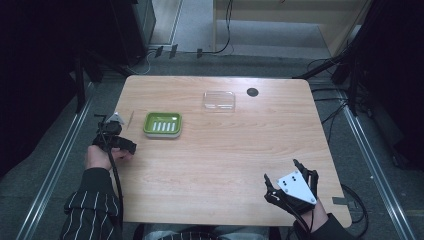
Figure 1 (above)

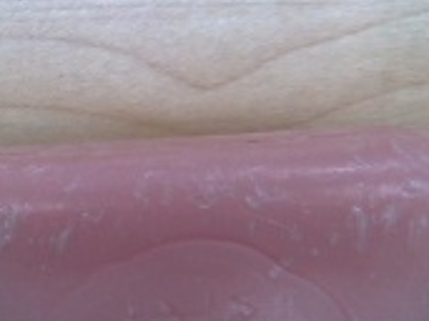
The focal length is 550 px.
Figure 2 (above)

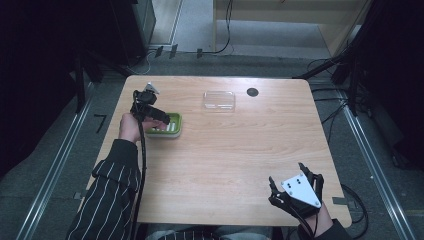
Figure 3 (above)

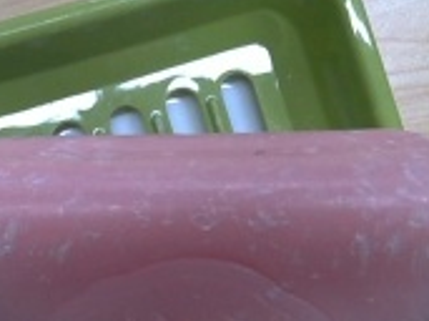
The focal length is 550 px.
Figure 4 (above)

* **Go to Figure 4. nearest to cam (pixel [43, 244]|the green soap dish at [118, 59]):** pixel [43, 244]
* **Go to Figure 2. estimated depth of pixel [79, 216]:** 7.0 centimeters
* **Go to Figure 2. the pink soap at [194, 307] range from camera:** 7.4 centimeters
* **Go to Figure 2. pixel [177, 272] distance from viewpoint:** 7.3 centimeters
